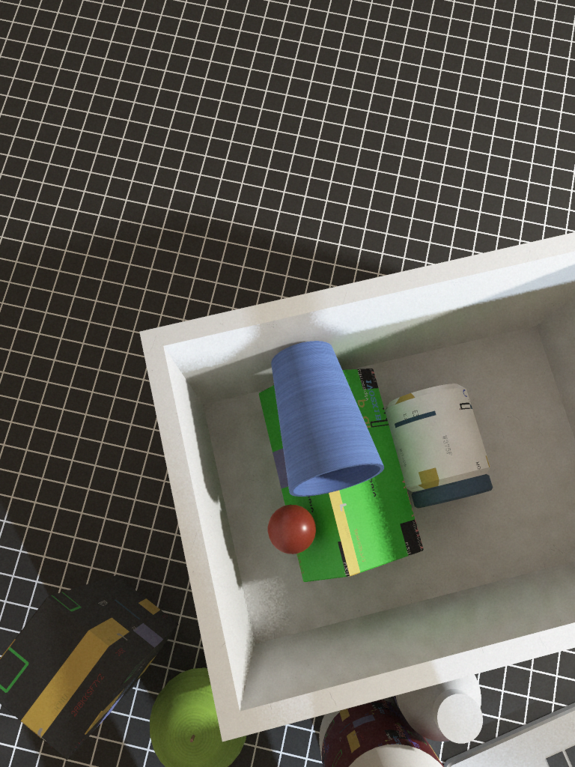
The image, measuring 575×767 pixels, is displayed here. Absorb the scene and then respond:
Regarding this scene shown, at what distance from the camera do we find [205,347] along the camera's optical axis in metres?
0.456

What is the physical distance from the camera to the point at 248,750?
57.6 cm

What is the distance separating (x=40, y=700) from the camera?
0.415 meters

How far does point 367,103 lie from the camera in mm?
718

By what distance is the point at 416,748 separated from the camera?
436 millimetres

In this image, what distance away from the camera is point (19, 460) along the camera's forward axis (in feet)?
2.069

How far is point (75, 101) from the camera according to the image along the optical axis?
716 mm

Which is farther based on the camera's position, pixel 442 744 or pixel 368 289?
pixel 442 744

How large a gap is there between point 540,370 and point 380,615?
29.2cm

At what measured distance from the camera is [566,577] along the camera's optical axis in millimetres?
542

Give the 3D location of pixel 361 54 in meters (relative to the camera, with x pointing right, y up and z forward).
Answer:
(0.085, 0.378, 0.732)

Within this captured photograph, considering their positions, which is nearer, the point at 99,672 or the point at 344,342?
the point at 99,672

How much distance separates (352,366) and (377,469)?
0.562ft

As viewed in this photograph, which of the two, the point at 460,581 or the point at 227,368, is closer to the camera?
the point at 227,368

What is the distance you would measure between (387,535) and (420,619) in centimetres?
7.2

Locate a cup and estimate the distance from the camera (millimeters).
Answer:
(320, 422), 462 millimeters

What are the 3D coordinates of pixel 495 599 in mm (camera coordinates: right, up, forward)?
(170, -177, 522)

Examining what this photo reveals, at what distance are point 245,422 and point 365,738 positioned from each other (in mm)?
298

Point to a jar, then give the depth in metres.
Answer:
[439,445], 0.556 metres
